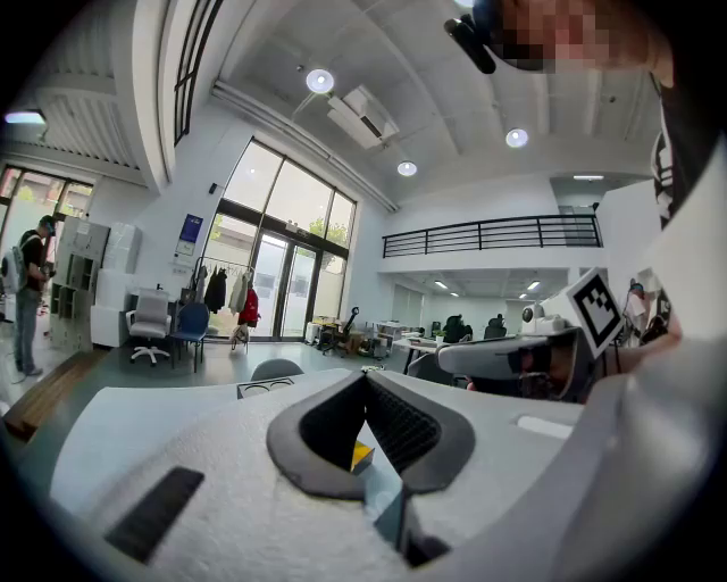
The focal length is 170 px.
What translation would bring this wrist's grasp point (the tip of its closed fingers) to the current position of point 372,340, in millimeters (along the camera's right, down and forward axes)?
(212, 1334, 4171)

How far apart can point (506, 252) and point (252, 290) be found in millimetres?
5725

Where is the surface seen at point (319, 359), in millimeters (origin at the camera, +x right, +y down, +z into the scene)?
(-880, 1479, 3242)

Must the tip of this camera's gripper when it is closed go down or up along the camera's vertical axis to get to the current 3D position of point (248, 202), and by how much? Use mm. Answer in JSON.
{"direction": "up", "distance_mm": 1817}

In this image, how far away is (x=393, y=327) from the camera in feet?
15.74

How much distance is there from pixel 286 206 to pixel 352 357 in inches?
153.73

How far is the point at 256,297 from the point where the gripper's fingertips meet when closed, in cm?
343.2

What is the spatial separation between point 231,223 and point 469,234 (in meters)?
5.71

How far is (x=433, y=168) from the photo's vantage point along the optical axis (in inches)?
186.34

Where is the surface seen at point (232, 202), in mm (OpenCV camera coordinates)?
(-2625, -1678, 2736)

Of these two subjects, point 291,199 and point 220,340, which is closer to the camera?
point 220,340

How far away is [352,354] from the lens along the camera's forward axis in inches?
159.82

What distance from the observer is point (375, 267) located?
562.3cm

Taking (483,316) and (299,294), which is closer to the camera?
(299,294)

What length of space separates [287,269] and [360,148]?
4.22 m

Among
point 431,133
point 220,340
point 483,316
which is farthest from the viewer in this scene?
point 483,316

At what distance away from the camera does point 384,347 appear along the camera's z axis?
471.0 centimetres

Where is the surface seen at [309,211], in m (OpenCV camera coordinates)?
(-1.412, -1.958, 4.177)

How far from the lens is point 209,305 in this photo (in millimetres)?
2220

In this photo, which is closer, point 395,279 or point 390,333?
point 390,333

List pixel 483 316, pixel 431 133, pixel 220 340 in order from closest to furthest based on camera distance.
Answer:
pixel 220 340, pixel 431 133, pixel 483 316

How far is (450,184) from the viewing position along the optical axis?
4630 millimetres

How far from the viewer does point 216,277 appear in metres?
2.34

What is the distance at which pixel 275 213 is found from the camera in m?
3.48

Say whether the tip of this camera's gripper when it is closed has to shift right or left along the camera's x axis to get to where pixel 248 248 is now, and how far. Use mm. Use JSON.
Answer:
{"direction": "left", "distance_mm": 2382}

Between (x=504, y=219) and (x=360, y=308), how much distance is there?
186.75 inches

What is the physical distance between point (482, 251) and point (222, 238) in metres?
5.90
